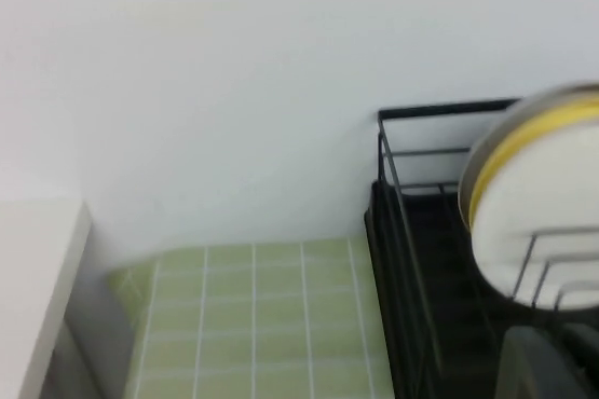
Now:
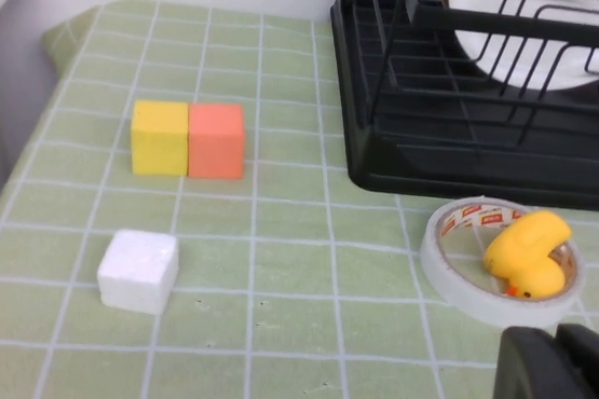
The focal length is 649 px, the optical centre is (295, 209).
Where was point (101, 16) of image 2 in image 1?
[158, 282]
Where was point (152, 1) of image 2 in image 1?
[201, 245]
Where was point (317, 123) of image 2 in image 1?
[368, 386]
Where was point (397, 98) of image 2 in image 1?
[439, 360]
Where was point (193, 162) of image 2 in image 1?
out of view
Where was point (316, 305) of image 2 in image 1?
out of view
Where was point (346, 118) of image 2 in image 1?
[395, 384]
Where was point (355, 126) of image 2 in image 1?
out of view
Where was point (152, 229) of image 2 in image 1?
out of view
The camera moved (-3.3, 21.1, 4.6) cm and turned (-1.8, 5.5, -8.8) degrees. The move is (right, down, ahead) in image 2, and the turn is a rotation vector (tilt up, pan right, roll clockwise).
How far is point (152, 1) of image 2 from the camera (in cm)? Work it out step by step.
In image 1: (201, 245)
Lens distortion: small
With the camera's turn undone = (201, 245) rotated by (1.8, -5.5, 8.8) degrees = (134, 205)
Parallax in y = 205 - 1 = 204 px
Pixels from centre = 205 - 209 = -4 px
Depth = (focal length · move down - pixels from centre · move ahead) / parallax = (649 · 21.1 - (-4) · 4.6) / 204 = (13693.9 - (-18.4)) / 204 = 13712.3 / 204 = 67.2 cm
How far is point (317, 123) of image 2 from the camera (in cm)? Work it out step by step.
In image 1: (368, 386)
Lens distortion: small
With the camera's turn undone = (368, 386) rotated by (1.8, -5.5, 8.8) degrees = (279, 368)
Parallax in y = 368 - 123 = 245 px
Pixels from centre = 368 - 209 = 159 px
Depth = (focal length · move down - pixels from centre · move ahead) / parallax = (649 · 21.1 - 159 · 4.6) / 245 = (13693.9 - 731.4) / 245 = 12962.5 / 245 = 52.9 cm
